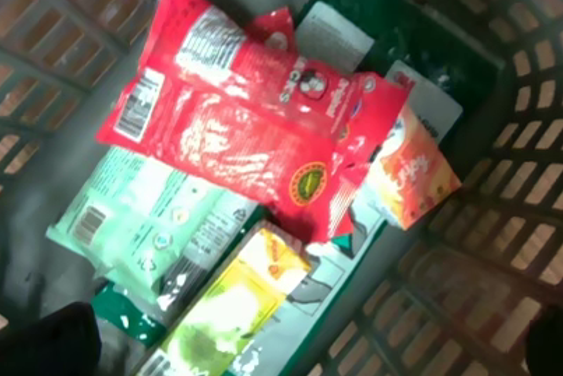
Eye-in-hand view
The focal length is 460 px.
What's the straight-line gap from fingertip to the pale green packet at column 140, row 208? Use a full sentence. The pale green packet at column 140, row 208 sits 8.8 inches from the gripper's fingertips.
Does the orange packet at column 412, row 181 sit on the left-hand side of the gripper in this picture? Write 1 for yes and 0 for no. 0
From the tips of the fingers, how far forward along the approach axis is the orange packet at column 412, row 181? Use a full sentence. Looking down the gripper's axis, the fingertips are behind the orange packet at column 412, row 181 by 7.4 inches.
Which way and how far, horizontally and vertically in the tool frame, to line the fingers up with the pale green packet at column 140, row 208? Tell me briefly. Move 4.3 inches to the left and 3.1 inches down.
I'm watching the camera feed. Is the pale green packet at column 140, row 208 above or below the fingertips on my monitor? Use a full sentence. The pale green packet at column 140, row 208 appears above the fingertips in the photo.
